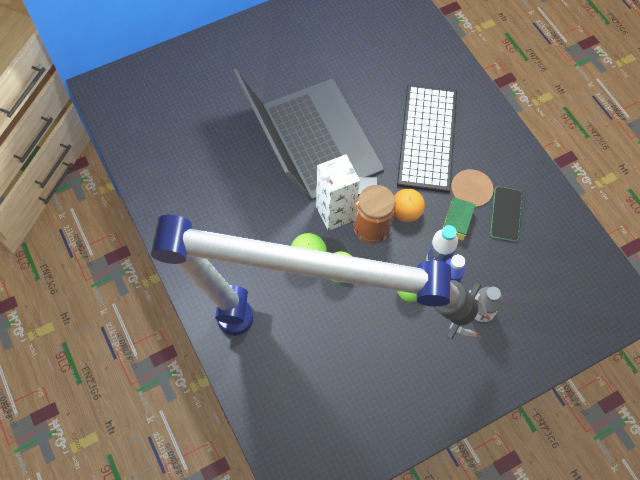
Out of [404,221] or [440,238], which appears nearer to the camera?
[440,238]

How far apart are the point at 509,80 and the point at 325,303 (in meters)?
1.479

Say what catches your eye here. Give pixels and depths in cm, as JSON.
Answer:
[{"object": "laptop", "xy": [313, 132], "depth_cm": 188.2}, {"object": "phone", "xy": [506, 214], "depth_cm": 180.0}]

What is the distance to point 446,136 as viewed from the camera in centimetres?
187.9

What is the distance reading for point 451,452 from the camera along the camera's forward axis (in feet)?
7.249

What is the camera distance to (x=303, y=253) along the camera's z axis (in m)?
1.321

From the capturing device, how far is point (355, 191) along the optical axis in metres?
1.652

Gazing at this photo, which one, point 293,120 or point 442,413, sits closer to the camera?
point 442,413

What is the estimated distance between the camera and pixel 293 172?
1.715m

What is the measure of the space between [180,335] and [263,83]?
2.834 feet

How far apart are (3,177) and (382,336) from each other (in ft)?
4.100

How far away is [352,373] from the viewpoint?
163.8 cm

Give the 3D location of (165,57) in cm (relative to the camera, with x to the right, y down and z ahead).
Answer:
(-41.4, -48.9, 198.5)

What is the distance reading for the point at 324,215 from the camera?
1754 millimetres

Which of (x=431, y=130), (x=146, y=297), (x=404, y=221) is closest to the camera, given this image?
(x=404, y=221)

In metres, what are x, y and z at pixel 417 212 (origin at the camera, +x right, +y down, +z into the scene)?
(0.229, -0.065, 1.743)

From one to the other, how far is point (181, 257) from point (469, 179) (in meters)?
0.846

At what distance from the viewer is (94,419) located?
7.315 feet
